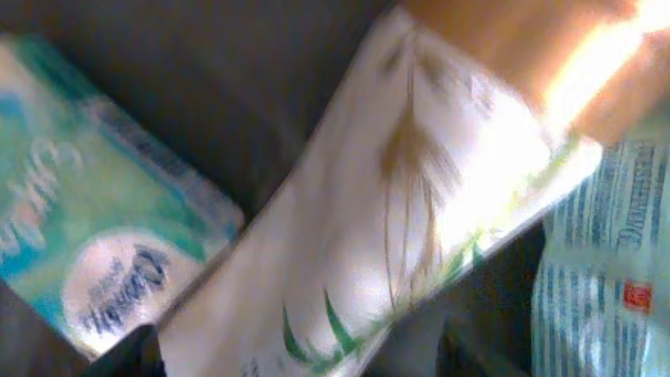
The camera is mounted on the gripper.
### please estimate depth for the white bottle at column 377, row 249
Approx. 0.083 m.

### please estimate depth for the point at column 154, row 148
Approx. 0.121 m.

### please estimate depth for the point at column 341, row 141
Approx. 0.090 m.

